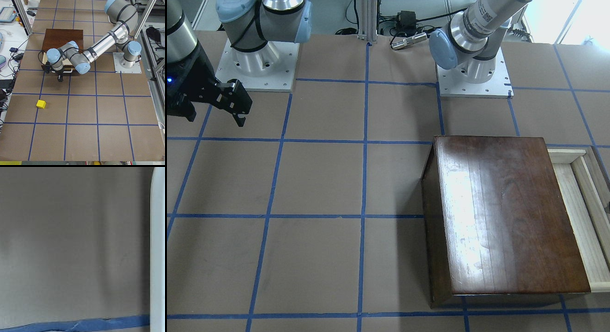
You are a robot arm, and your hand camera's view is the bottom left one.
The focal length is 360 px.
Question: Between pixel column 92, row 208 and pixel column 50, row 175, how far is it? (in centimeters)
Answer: About 4.0 centimeters

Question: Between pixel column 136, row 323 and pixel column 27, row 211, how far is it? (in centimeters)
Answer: About 12.7 centimeters

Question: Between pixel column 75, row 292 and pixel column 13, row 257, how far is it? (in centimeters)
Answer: About 5.6 centimeters

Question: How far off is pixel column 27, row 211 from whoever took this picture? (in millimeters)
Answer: About 260 millimeters

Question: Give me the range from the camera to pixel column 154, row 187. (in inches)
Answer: About 4.8 inches

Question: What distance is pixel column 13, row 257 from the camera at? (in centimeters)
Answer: About 26.6 centimeters

